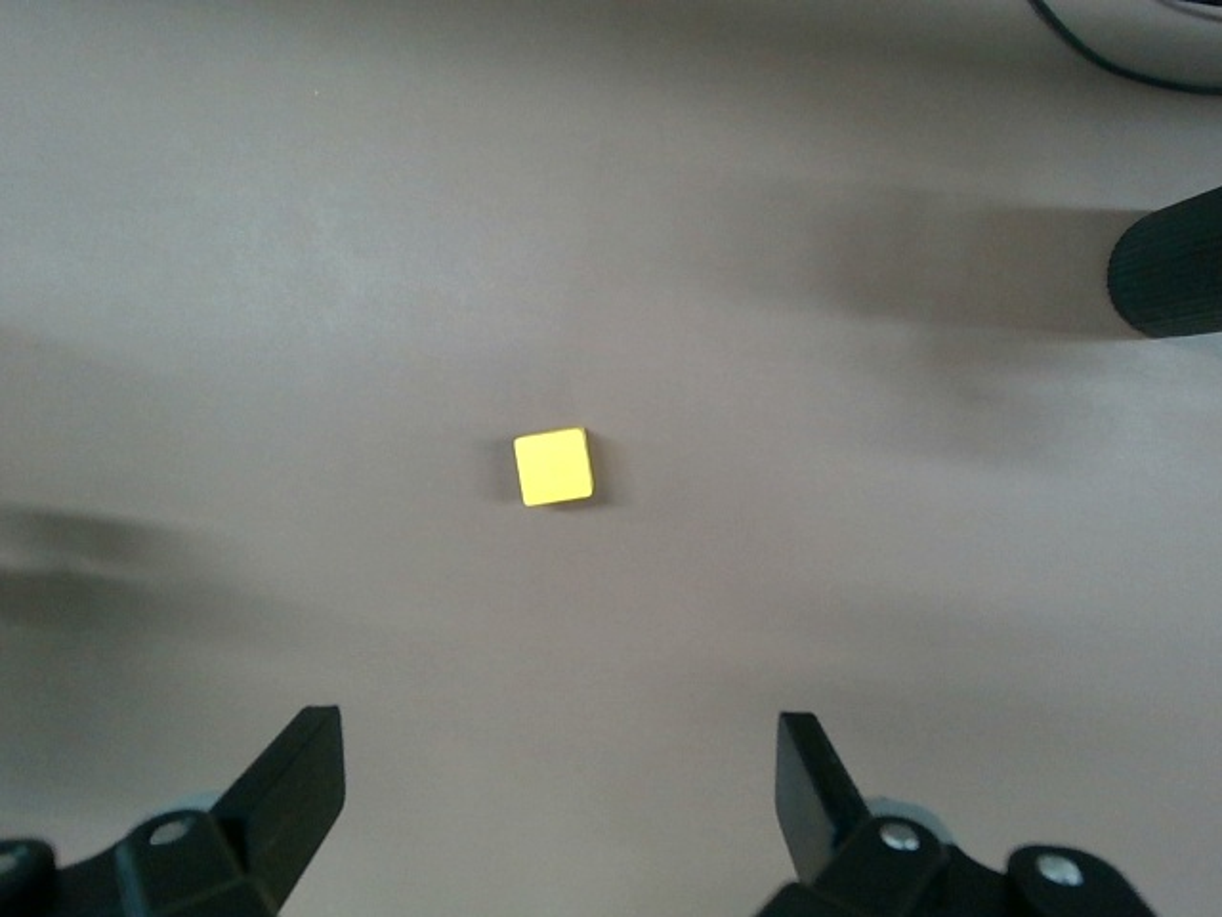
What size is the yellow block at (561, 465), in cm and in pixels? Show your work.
Real span: about 4.9 cm
Endpoints: (520, 472), (588, 461)
Span in the image = sqrt((588 - 520)^2 + (472 - 461)^2) = 69 px
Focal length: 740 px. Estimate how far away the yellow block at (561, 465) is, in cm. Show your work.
Distance = focal length * real span / span in the image = 740 * 4.9 / 69 = 52.6 cm
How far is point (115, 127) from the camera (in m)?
0.567
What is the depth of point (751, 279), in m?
0.563
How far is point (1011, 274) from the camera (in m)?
0.557
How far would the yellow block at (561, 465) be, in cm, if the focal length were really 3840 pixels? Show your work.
Distance = focal length * real span / span in the image = 3840 * 4.9 / 69 = 272.7 cm
